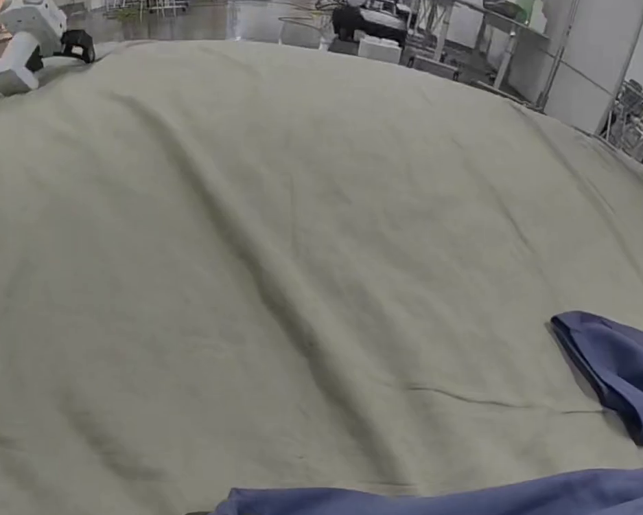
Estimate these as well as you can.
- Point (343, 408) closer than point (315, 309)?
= Yes.
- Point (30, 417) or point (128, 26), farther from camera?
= point (128, 26)
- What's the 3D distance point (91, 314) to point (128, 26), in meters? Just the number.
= 4.822
